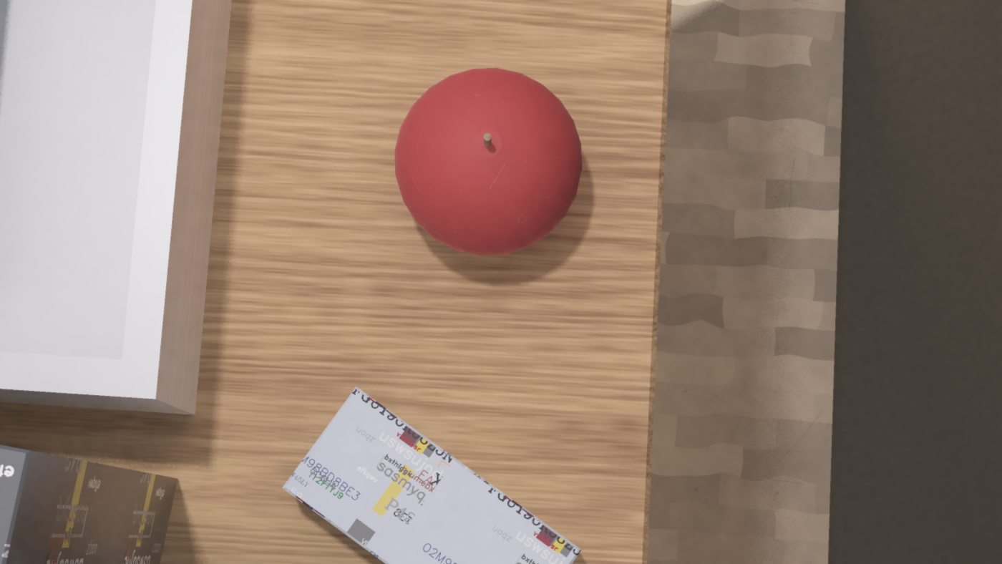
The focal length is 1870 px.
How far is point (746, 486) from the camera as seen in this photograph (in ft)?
4.923

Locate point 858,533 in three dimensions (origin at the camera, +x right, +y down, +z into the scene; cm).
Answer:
(26.2, 18.5, 137.0)

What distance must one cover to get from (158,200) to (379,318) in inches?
4.09

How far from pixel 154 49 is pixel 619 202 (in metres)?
0.175

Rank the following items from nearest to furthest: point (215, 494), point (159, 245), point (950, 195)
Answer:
point (159, 245) → point (215, 494) → point (950, 195)

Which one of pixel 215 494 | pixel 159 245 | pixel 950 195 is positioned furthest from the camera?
pixel 950 195

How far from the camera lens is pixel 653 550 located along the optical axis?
1494mm

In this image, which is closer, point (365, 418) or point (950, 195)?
point (365, 418)

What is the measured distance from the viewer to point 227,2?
0.673 metres

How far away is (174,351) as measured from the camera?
0.614 m

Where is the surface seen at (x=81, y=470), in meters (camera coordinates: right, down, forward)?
(-0.114, 0.052, 0.509)

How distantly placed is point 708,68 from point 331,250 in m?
0.925

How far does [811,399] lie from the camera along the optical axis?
4.955ft

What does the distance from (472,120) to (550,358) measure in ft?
0.319

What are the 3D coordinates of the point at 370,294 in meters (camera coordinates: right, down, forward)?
(-0.047, 0.004, 0.666)

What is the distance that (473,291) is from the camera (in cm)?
66.6

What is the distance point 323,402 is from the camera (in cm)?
66.0

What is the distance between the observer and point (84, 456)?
25.90 inches

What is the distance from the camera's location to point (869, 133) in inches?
55.65

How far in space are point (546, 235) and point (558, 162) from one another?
31mm

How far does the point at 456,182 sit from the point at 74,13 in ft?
0.547

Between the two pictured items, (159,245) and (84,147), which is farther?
(84,147)

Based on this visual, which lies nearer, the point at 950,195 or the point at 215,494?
the point at 215,494
